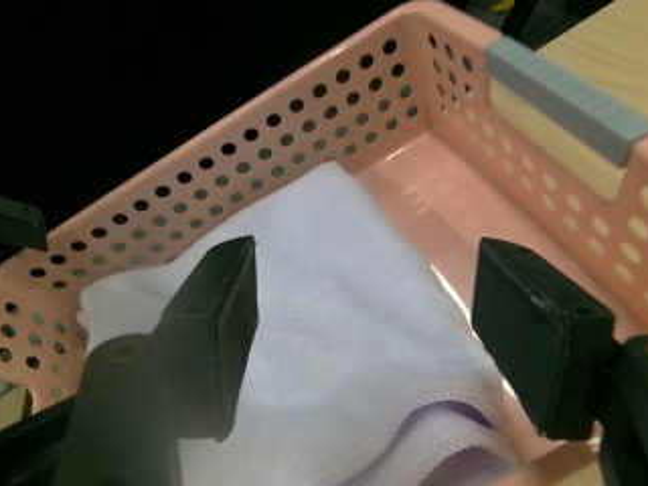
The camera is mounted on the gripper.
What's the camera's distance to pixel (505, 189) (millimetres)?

roughly 235 millimetres

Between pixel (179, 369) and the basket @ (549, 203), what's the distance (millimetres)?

roughly 189 millimetres

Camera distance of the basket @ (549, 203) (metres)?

roughly 0.20 metres

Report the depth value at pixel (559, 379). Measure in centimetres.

roughly 7 centimetres

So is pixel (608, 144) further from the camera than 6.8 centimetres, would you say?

yes

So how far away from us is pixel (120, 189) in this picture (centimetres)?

roughly 25 centimetres

